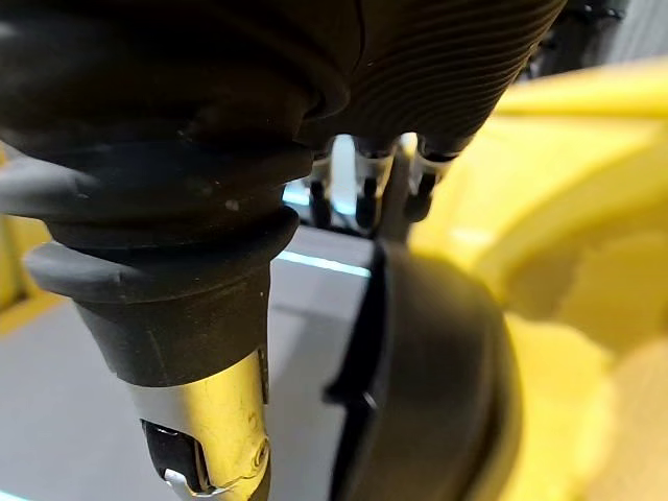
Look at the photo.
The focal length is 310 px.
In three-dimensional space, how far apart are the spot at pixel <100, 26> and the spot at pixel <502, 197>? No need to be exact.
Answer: Around 0.20 meters.
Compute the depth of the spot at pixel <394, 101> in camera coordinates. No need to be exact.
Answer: Around 0.08 meters.
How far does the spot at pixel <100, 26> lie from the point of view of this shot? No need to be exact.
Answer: Around 0.04 meters.
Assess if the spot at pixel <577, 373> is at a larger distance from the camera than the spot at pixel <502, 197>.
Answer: No.
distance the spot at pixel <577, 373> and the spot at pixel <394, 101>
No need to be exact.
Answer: Around 0.16 meters.
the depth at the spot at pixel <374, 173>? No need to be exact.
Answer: Around 0.15 meters.
